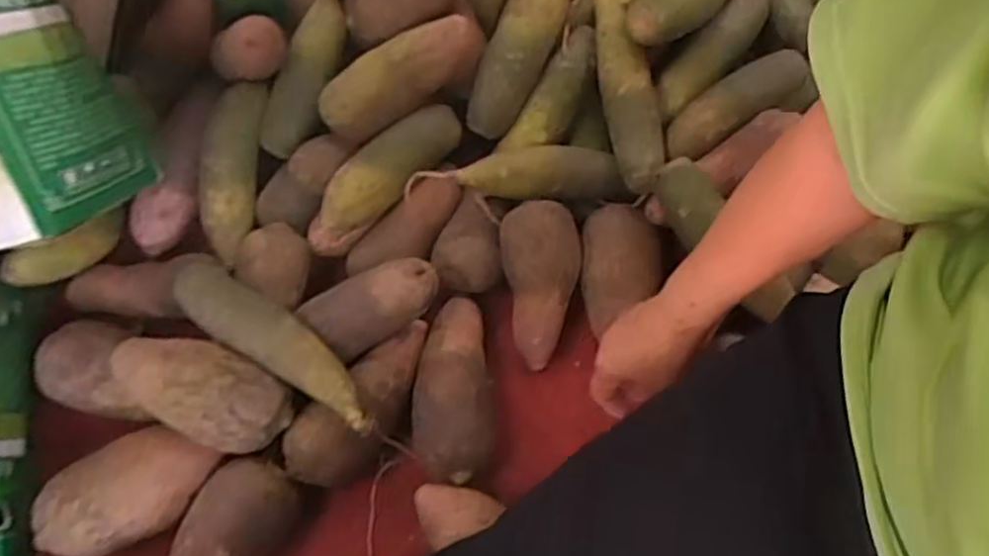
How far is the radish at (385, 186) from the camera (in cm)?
73.0
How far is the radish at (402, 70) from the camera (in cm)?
72.1
